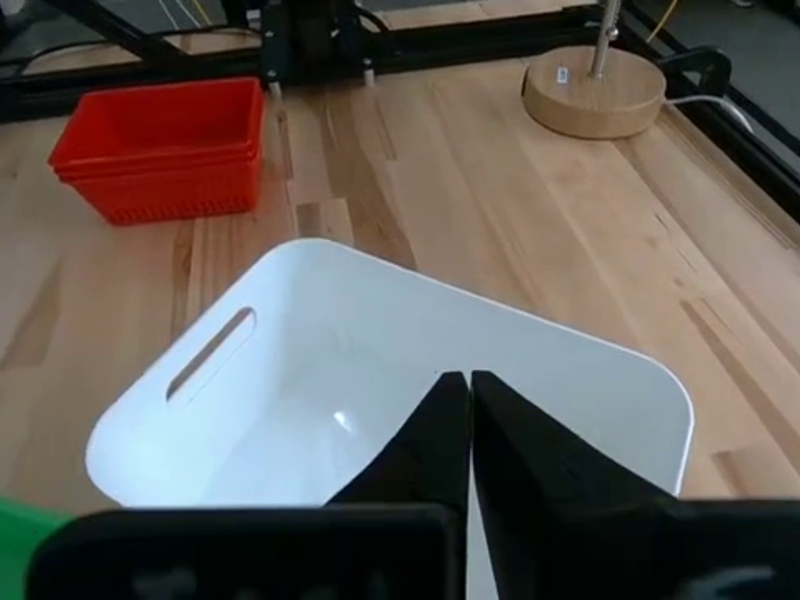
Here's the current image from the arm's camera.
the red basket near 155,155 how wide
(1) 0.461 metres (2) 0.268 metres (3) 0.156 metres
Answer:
3
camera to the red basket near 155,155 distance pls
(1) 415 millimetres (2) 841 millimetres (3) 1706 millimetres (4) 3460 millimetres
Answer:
1
